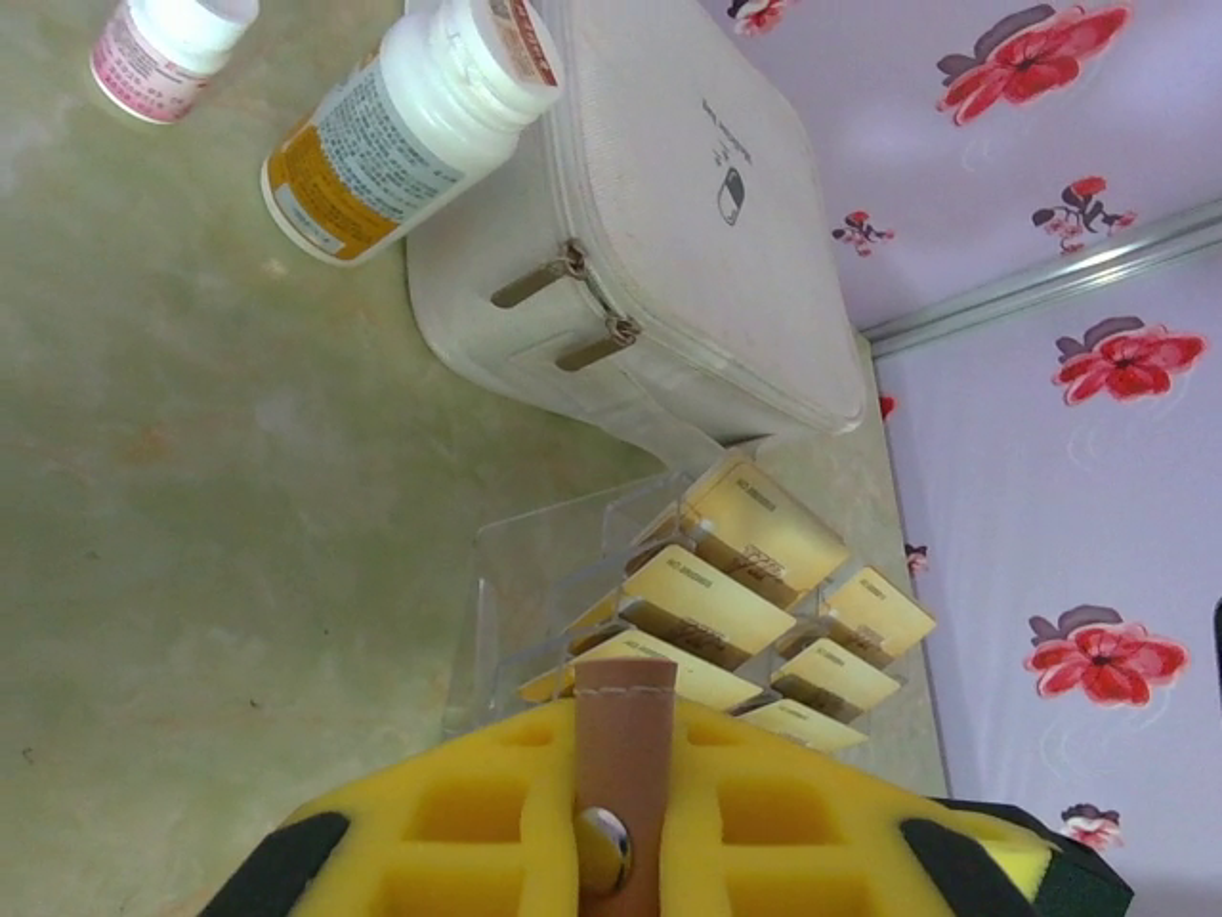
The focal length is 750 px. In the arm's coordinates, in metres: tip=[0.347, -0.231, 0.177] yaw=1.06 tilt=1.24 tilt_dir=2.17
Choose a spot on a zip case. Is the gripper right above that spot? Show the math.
Zip case: pixel (669, 211)
Going straight down, the gripper lands at: (103, 764)
Error right in the picture ≈ 0.104 m
Error up in the picture ≈ 0.212 m
Picture right, in the arm's axes = (cos(yaw), sin(yaw)) = (cos(1.06), sin(1.06)) = (0.489, 0.872)
Picture up, in the arm's axes = (-sin(yaw), cos(yaw)) = (-0.872, 0.489)
Move = error right × picture right + error up × picture up = 0.104 × (0.489, 0.872) + 0.212 × (-0.872, 0.489) = (-0.134, 0.194) m
Target = tip + move = (0.347, -0.231) + (-0.134, 0.194) = (0.213, -0.037) m
Length of the move = √((-0.134)² + 0.194²) = 0.236 m
Lined up (within 0.02 m)? 0.236 ≥ 0.02, so no
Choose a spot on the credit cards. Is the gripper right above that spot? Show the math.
Credit cards: pixel (747, 526)
Going straight down, the gripper lands at: (103, 764)
Error right in the picture ≈ 0.142 m
Error up in the picture ≈ 0.088 m
Picture right, in the arm's axes = (cos(yaw), sin(yaw)) = (cos(1.06), sin(1.06)) = (0.489, 0.872)
Picture up, in the arm's axes = (-sin(yaw), cos(yaw)) = (-0.872, 0.489)
Move = error right × picture right + error up × picture up = 0.142 × (0.489, 0.872) + 0.088 × (-0.872, 0.489) = (-0.007, 0.167) m
Target = tip + move = (0.347, -0.231) + (-0.007, 0.167) = (0.340, -0.064) m
Length of the move = √((-0.007)² + 0.167²) = 0.167 m
Lined up (within 0.02 m)? 0.167 ≥ 0.02, so no
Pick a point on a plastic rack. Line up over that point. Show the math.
Plastic rack: pixel (506, 575)
Going straight down, the gripper lands at: (103, 764)
Error right in the picture ≈ 0.112 m
Error up in the picture ≈ 0.079 m
Picture right, in the arm's axes = (cos(yaw), sin(yaw)) = (cos(1.06), sin(1.06)) = (0.489, 0.872)
Picture up, in the arm's axes = (-sin(yaw), cos(yaw)) = (-0.872, 0.489)
Move = error right × picture right + error up × picture up = 0.112 × (0.489, 0.872) + 0.079 × (-0.872, 0.489) = (-0.014, 0.136) m
Target = tip + move = (0.347, -0.231) + (-0.014, 0.136) = (0.333, -0.095) m
Length of the move = √((-0.014)² + 0.136²) = 0.137 m
Lined up before the move (within 0.02 m)? 0.137 ≥ 0.02, so no
